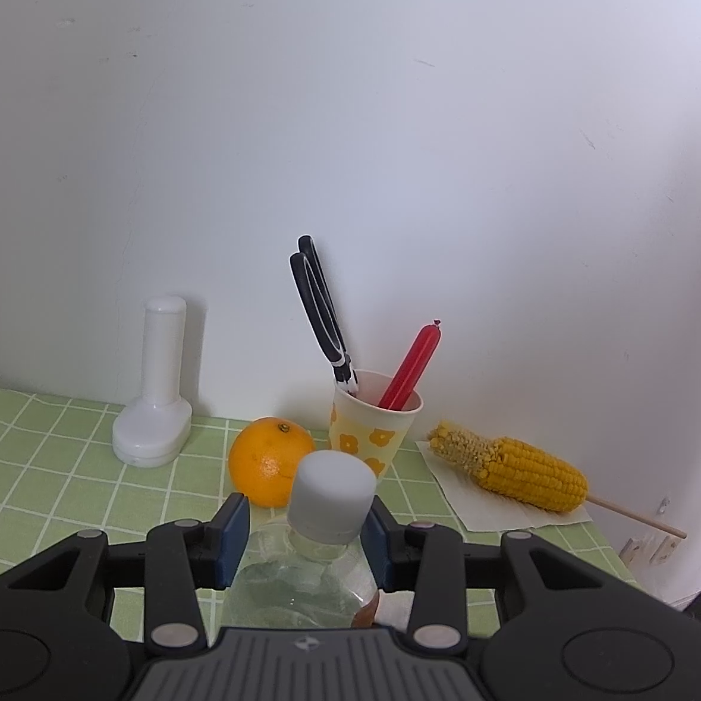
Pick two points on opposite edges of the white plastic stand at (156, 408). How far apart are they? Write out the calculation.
Real size ~ 12.9 cm
Edge pixels: (140, 466), (186, 304)
Size in the image = sqrt((186 - 140)**2 + (466 - 304)**2) = 168 px
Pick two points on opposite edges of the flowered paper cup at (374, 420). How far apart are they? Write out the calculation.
Real size ~ 6.1 cm
Edge pixels: (333, 398), (403, 437)
Size in the image = sqrt((403 - 333)**2 + (437 - 398)**2) = 80 px
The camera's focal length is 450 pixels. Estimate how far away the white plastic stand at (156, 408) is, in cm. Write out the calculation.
Distance from the camera = focal length * real size / size in the image = 450 * 12.9 / 168 = 34.6 cm
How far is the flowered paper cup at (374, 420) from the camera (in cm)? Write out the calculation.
Distance from the camera = focal length * real size / size in the image = 450 * 6.1 / 80 = 34.3 cm
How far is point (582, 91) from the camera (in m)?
0.301
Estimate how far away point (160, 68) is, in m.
0.283
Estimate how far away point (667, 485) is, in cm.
50.6
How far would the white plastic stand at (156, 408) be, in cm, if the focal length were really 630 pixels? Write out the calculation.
Distance from the camera = focal length * real size / size in the image = 630 * 12.9 / 168 = 48.4 cm
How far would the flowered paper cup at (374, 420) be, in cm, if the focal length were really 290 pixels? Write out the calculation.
Distance from the camera = focal length * real size / size in the image = 290 * 6.1 / 80 = 22.1 cm
